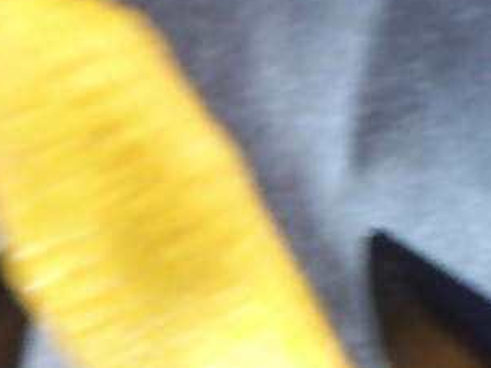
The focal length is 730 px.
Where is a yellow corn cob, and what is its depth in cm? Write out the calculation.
Location: (141, 243)
Edge pixels: (37, 318), (258, 198)
Size in the image = sqrt((258 - 37)^2 + (318 - 198)^2) = 251 px
True size ≈ 4.2 cm
Distance from the camera = focal length * true size / size in the image = 730 * 4.2 / 251 = 12.2 cm
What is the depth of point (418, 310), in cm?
10.4
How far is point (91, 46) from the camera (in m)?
0.114
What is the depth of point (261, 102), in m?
0.146
